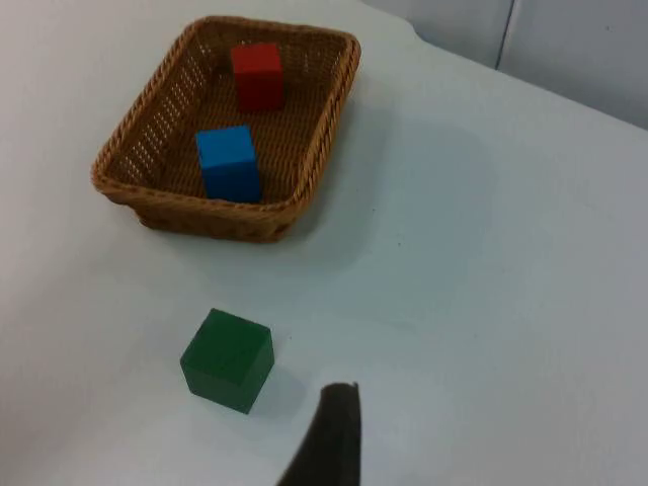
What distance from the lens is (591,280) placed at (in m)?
0.539

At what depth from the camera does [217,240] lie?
1.862 ft

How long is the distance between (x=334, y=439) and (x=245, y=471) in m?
0.368

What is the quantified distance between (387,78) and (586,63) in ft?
0.726

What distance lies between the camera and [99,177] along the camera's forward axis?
1.720 feet

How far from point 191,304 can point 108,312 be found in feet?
0.223

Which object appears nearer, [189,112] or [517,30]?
[189,112]

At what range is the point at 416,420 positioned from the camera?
457 millimetres

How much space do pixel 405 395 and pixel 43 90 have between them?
0.539 m

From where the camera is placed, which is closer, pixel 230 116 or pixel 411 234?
pixel 411 234

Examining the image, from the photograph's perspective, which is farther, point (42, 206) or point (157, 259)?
point (42, 206)

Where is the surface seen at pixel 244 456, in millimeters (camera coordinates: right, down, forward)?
(-56, 139, 440)

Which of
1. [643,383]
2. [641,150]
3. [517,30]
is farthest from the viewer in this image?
[517,30]

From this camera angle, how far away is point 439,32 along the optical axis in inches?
31.09

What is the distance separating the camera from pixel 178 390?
1.551 feet

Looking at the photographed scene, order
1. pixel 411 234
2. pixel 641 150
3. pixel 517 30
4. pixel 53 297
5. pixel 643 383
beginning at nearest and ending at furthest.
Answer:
pixel 643 383, pixel 53 297, pixel 411 234, pixel 641 150, pixel 517 30

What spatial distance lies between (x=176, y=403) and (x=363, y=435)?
14.2cm

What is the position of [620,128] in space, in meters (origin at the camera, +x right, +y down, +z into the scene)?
(0.319, -0.142, 0.670)

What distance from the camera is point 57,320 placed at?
0.513 metres

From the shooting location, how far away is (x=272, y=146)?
63.6 centimetres

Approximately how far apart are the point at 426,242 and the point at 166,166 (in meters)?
0.266

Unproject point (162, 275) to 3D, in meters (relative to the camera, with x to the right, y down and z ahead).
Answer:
(-0.140, 0.014, 0.542)

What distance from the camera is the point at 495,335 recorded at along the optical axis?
503mm
